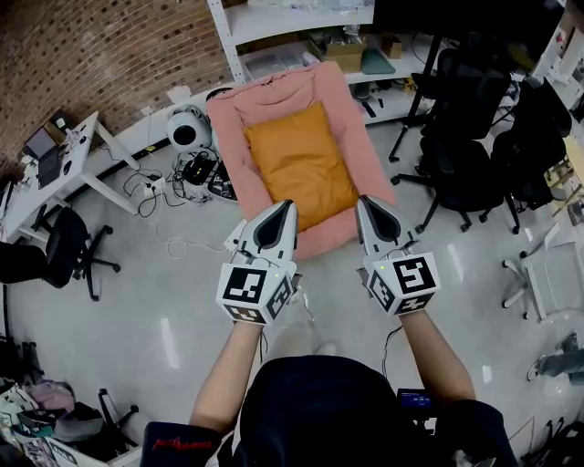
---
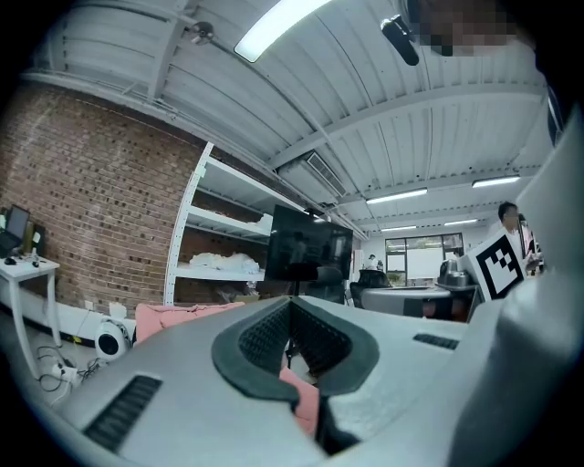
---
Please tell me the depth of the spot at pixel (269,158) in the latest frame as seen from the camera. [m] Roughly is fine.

Approx. 2.3 meters.

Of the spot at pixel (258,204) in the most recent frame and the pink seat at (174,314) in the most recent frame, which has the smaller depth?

The pink seat at (174,314) in the most recent frame.

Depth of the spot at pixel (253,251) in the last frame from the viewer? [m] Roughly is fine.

Approx. 1.9 meters.

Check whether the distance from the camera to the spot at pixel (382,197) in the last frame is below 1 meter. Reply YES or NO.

NO.

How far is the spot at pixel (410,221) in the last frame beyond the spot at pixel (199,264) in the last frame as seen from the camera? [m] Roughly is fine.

Approx. 2.6 meters.

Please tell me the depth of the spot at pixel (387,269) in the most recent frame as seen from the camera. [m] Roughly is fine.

Approx. 5.2 meters.

